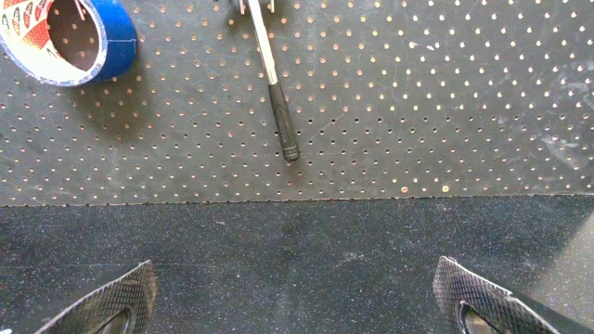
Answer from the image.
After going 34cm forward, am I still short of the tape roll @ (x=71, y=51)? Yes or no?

No

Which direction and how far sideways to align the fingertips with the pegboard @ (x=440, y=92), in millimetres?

It comes to 150mm to the right.

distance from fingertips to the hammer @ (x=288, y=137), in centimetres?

It's 24.2cm.

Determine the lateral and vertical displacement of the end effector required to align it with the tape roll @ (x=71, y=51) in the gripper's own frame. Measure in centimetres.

The gripper should go 23.0cm to the left and 3.5cm up.

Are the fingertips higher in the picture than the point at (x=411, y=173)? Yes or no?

No.

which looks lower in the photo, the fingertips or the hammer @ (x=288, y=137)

In the photo, the fingertips appear lower than the hammer @ (x=288, y=137).

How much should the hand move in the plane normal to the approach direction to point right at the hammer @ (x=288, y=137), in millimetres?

The in-plane displacement from the gripper axis to the hammer @ (x=288, y=137) amounts to 13mm to the left and 53mm down.

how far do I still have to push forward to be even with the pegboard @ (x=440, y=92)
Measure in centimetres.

That'd be 25.5cm.

